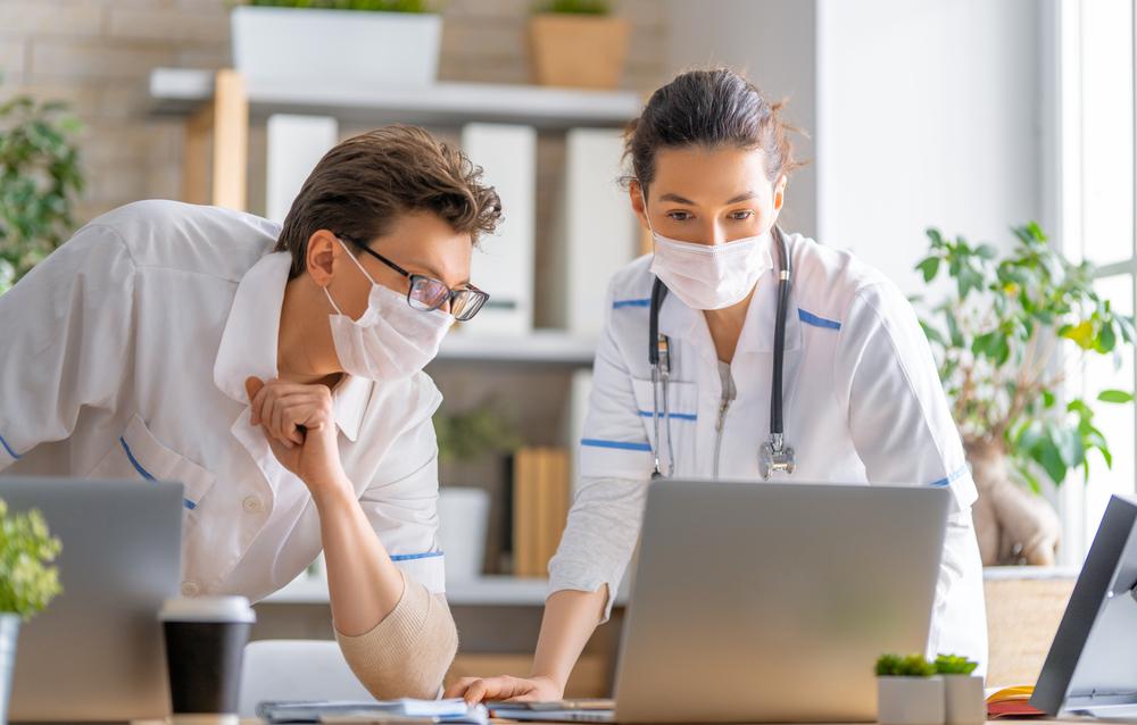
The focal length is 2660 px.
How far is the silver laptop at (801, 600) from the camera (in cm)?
258.7
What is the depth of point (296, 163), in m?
4.420
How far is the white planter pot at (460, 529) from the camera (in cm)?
452.9
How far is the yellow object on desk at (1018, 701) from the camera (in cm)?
284.4
